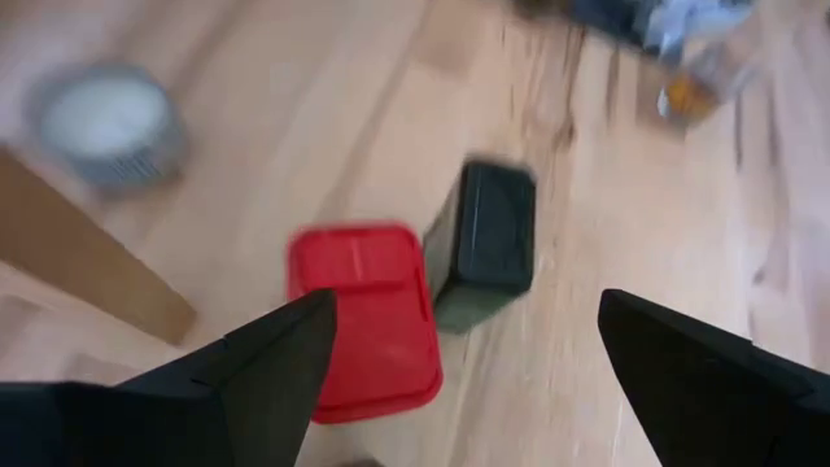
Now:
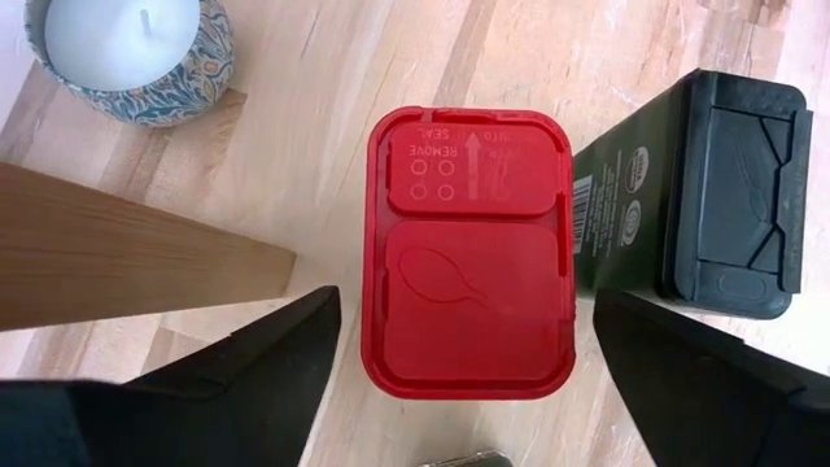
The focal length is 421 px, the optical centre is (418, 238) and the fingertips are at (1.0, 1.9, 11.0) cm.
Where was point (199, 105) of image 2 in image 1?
[153, 176]
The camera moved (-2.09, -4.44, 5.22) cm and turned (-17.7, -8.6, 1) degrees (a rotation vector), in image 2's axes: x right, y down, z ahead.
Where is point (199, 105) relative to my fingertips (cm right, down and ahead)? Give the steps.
Same point in image 1: (153, 176)
Lens distortion: small
With the camera's turn undone = (153, 176) rotated by (17.7, 8.6, -1) degrees = (213, 48)
Disparity in y = 48 - 105 = -57 px
Pixels from centre = 48 - 238 = -190 px
Depth = (focal length * move down - pixels from centre * move ahead) / disparity = (421 * (-4.44) - (-190) * 5.22) / (-57) = (-1869.24 - (-991.8)) / (-57) = -877.44 / (-57) = 15.4 cm
Right of the camera = (x - centre x) * depth / focal length = (199 - 418) * 15.4 / 421 = -8.0 cm
Down from the camera = (y - centre y) * depth / focal length = (105 - 238) * 15.4 / 421 = -4.9 cm
From the fingertips = (right, down, depth) - fingertips = (-8.0, -4.9, 15.4) - (1.0, 1.9, 11.0) = (-9.0, -6.8, 4.4) cm
Between the fingers? no
